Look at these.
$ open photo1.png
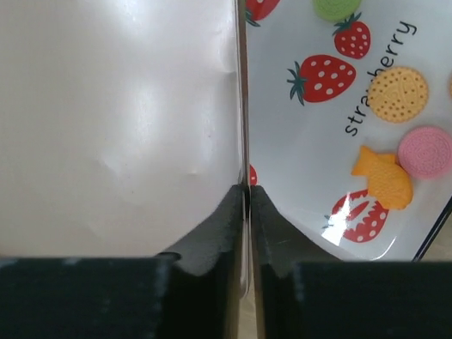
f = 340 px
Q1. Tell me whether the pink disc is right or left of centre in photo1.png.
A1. right

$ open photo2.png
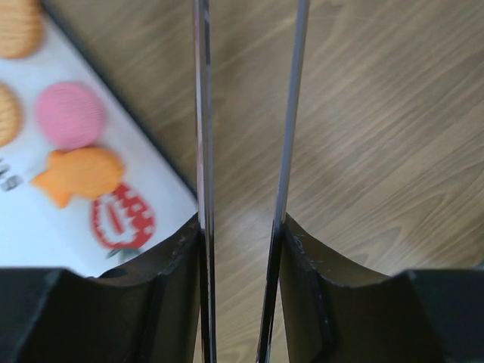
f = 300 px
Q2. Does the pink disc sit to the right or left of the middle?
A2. left

